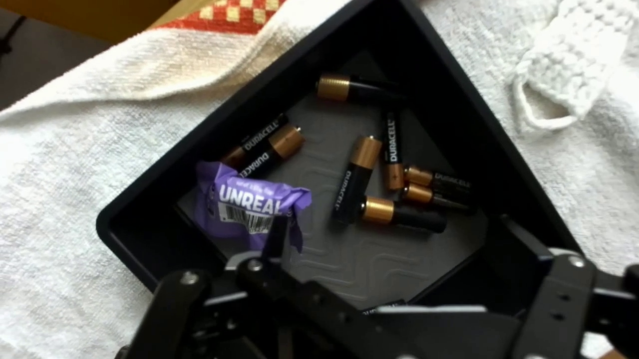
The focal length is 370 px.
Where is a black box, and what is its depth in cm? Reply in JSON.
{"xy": [152, 237], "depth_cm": 18.1}
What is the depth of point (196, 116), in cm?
20.2
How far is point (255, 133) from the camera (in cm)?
19.5
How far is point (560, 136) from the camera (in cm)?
21.4
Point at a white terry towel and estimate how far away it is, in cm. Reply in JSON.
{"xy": [90, 130], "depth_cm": 20.0}
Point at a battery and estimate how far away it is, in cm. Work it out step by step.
Location: (365, 153)
Endpoints: (341, 222), (371, 135)
Size in pixels = √((371 - 341)² + (222 - 135)²) = 92 px
Actual size ≈ 5.0 cm
Distance = focal length × actual size / size in pixels = 370 × 5.0 / 92 = 20.1 cm
